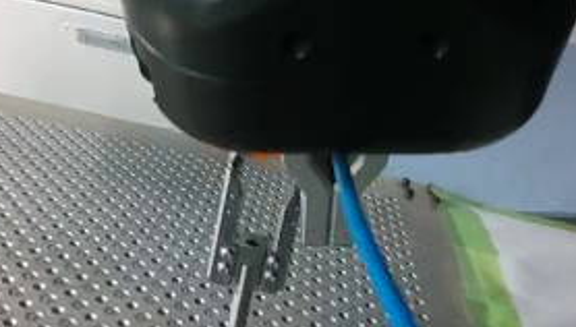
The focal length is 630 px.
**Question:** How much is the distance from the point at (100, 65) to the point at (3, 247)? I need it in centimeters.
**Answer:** 78.1 centimeters

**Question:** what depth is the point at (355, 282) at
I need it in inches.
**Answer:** 19.2 inches

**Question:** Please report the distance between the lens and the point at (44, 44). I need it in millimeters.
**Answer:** 1158 millimeters

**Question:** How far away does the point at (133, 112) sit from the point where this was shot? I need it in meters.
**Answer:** 1.198 meters

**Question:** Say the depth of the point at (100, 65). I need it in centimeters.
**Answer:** 116.7 centimeters

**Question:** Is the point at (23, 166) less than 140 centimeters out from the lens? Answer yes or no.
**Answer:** Yes

